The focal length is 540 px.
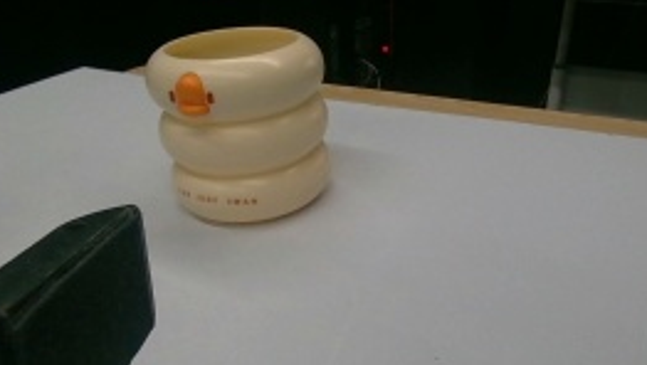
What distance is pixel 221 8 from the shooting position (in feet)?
5.06

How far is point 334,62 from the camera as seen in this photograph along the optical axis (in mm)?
1876

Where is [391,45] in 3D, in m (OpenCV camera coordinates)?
(0.261, -0.518, 2.054)

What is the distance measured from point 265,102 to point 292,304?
10.7cm

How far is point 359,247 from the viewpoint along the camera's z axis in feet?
0.97

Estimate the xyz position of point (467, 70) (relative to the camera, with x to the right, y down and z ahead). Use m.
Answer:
(0.451, -0.349, 1.659)

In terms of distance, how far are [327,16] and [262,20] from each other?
11.91 inches

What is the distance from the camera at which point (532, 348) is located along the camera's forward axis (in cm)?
21.8

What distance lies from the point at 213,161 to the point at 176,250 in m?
0.06

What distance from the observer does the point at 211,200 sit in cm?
31.4

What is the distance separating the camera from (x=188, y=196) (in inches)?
12.70

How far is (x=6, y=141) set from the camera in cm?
48.4

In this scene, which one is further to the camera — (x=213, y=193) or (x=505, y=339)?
(x=213, y=193)

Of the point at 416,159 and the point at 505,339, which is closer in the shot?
the point at 505,339

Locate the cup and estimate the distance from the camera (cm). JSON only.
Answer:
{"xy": [240, 124], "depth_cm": 29.6}

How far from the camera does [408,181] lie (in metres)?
0.36

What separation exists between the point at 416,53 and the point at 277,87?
1.72 metres

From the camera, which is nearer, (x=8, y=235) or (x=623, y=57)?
(x=8, y=235)
